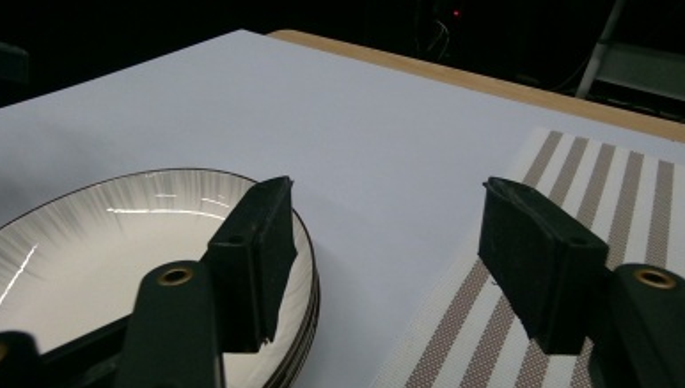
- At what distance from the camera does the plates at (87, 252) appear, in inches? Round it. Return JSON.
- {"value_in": 9}
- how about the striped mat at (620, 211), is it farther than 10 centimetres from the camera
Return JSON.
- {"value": true}
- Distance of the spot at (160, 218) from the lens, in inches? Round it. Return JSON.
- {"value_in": 10}
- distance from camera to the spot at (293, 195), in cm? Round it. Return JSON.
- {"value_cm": 30}
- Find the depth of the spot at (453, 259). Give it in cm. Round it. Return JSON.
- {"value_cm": 25}
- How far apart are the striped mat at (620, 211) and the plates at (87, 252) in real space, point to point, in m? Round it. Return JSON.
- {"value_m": 0.36}
